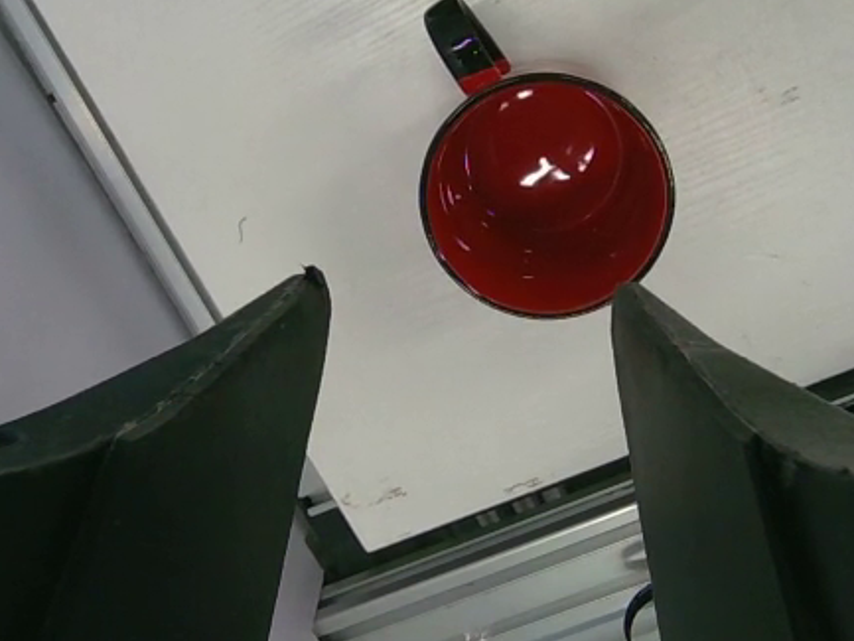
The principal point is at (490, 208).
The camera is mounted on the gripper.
With axes x right, y down, z forward, give the vector in millimeters that goes from the camera to the red mug.
(25, -13, 352)
Express the black handle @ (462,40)'s location in a fingertip-centered frame whose axes match the camera (x right, y down, z forward). Units: millimeters.
(-5, -75, 118)
